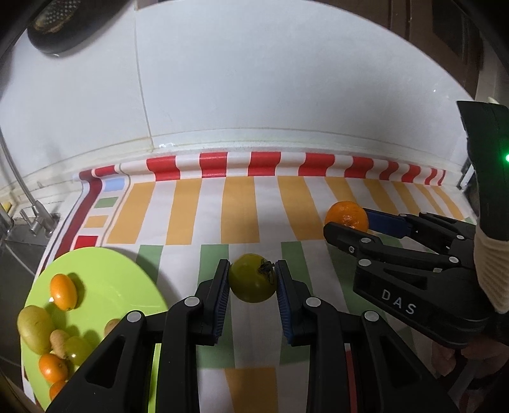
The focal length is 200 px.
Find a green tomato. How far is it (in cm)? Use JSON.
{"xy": [252, 281], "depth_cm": 9.5}
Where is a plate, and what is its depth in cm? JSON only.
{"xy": [105, 286], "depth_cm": 13.5}
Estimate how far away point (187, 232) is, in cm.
19.6
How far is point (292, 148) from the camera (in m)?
0.244
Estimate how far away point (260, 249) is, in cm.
18.5
